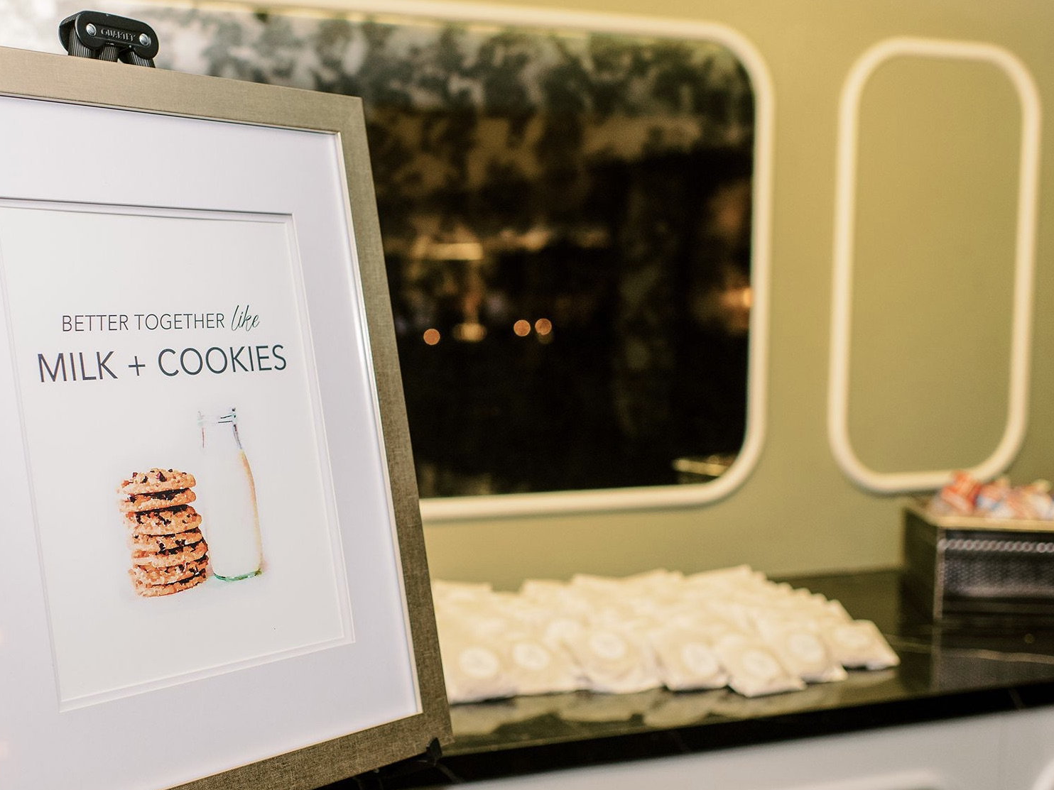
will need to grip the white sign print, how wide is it 22 centimetres
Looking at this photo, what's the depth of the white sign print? 98 centimetres
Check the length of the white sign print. 35 centimetres
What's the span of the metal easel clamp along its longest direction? 8 centimetres
